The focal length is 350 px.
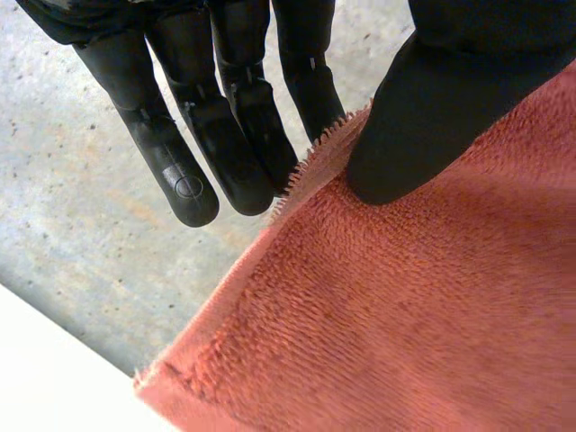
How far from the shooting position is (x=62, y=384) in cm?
52.2

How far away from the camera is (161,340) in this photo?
54.6cm

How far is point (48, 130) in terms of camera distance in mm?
589

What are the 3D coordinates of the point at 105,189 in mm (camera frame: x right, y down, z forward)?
(-298, -48, 573)

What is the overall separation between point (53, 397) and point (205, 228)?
12.89 inches

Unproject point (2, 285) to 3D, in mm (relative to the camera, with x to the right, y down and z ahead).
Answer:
(-472, 110, 576)

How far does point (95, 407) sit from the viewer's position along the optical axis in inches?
20.25

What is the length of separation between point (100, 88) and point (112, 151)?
0.112 meters

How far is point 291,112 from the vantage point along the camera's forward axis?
1.823 ft

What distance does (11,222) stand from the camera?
0.583 metres

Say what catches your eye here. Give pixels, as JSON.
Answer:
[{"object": "towel", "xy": [432, 324]}]

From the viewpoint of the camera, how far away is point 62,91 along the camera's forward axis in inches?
23.30

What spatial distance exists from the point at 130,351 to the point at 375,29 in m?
0.636

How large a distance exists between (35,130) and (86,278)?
0.268 m

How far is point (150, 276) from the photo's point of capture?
1.822ft
